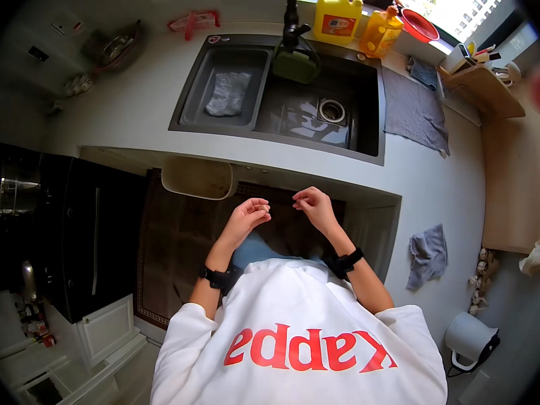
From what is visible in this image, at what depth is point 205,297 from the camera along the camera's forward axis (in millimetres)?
363

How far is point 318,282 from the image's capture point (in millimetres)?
341

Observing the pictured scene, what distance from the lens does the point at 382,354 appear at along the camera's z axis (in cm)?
17.2

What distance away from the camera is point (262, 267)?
439 mm

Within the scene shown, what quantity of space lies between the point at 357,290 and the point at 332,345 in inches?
7.37

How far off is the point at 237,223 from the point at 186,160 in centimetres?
61.8

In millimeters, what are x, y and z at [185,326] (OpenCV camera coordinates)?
(-145, 214, 292)

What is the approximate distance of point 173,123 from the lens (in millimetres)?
580

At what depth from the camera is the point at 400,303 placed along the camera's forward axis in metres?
0.511

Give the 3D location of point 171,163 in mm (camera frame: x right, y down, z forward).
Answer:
(-472, -188, 904)

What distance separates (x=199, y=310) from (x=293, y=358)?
220 mm

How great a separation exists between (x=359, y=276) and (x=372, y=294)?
0.047 meters

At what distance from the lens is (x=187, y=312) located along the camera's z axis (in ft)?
1.073

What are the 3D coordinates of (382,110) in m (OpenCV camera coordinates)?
(0.358, -0.294, 0.546)

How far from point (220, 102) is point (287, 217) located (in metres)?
0.766

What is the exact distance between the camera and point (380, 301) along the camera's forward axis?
33.5 cm

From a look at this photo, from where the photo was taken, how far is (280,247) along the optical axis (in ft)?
4.195

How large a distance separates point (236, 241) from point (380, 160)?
1.489 ft
